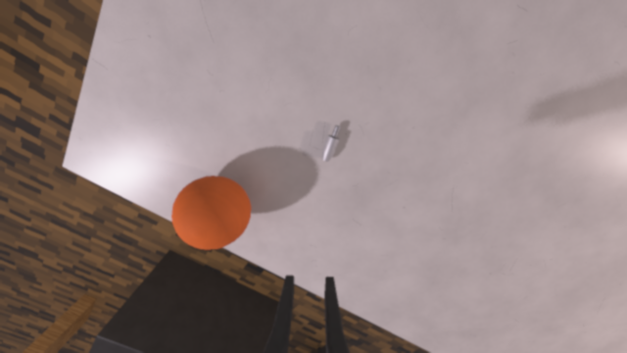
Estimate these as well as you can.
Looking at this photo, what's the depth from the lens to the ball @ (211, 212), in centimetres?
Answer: 18.2 centimetres.
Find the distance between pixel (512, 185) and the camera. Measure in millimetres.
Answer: 232 millimetres.
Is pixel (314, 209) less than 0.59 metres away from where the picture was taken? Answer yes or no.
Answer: Yes.
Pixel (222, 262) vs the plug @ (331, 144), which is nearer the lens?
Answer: The plug @ (331, 144).
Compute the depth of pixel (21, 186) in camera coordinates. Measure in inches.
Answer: 48.3 inches.
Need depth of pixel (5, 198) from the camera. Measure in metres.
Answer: 1.260 metres.
